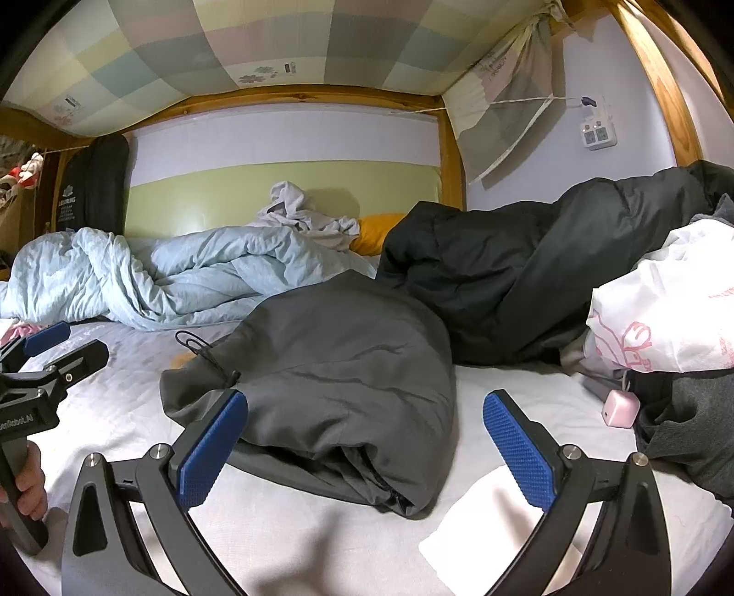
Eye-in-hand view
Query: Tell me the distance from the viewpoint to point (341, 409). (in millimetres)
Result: That's 152 mm.
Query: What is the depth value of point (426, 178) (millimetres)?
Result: Estimated at 1119 mm.
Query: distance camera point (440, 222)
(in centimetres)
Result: Point (440, 222) sits about 34.1 cm away.
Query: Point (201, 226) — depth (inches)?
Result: Maybe 37.8 in.
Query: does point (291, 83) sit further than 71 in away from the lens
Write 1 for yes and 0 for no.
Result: 0
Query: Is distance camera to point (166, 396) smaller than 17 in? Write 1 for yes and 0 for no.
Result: 1
